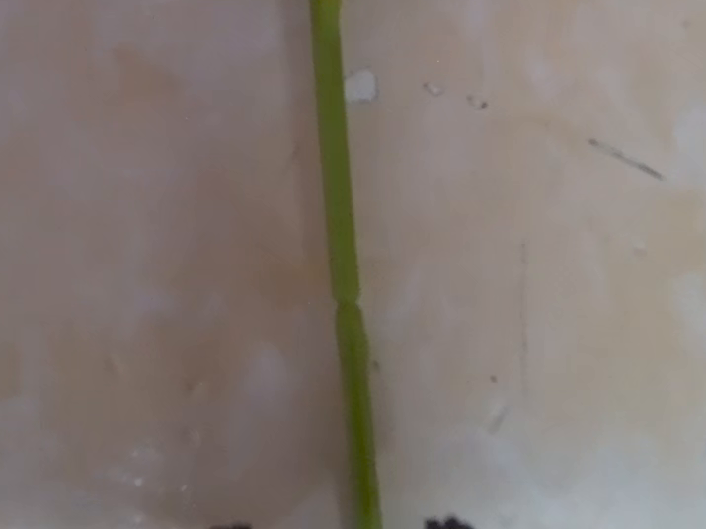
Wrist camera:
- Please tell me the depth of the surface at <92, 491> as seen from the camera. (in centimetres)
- 11.8 cm
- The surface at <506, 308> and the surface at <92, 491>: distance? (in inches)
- 3.0 in
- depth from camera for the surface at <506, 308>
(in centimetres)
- 11.8 cm
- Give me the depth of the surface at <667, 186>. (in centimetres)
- 11.7 cm
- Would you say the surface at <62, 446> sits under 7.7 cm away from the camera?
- No
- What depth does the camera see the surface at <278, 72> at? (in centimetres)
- 11.0 cm
